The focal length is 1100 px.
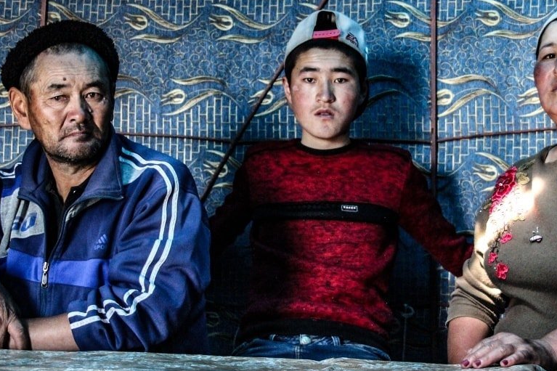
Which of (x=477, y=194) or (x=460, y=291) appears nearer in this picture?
(x=460, y=291)

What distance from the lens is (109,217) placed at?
7.45 ft

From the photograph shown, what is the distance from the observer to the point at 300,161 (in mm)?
2827

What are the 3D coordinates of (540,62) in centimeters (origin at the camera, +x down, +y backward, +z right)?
(-27, -242, 58)

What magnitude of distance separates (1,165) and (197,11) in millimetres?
748

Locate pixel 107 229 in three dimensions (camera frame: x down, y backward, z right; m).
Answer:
(0.09, -2.26, -0.35)

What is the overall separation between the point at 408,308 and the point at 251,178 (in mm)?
608

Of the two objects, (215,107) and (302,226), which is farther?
(215,107)

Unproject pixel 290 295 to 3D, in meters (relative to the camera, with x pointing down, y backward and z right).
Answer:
(0.27, -2.68, 0.03)

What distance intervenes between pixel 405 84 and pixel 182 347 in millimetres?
1328

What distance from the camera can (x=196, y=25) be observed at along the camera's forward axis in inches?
132

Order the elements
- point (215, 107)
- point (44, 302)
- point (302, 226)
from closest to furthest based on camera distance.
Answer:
point (44, 302), point (302, 226), point (215, 107)

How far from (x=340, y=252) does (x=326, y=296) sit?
123 millimetres

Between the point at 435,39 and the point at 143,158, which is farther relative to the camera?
the point at 435,39

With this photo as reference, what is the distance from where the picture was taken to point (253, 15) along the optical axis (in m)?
3.33

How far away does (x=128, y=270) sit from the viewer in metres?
2.12

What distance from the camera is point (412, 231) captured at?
9.24ft

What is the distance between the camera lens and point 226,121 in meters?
3.28

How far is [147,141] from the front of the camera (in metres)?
3.33

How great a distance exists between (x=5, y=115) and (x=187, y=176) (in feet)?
3.97

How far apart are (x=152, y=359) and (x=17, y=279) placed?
79 centimetres

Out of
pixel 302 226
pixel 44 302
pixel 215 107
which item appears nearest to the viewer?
pixel 44 302

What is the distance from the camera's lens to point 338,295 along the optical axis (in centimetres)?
266
